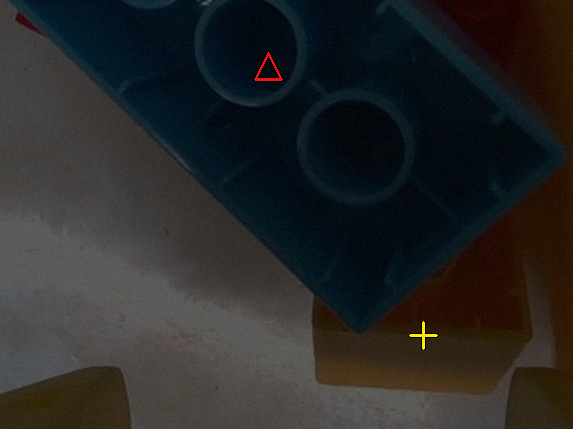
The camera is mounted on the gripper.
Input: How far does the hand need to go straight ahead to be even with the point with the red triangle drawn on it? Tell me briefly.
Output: 0.3 inches.
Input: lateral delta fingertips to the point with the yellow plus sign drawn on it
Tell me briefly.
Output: About 0.6 inches right, I think.
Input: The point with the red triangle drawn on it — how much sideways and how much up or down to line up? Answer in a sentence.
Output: Shift it 0.3 inches left and 1.9 inches up.
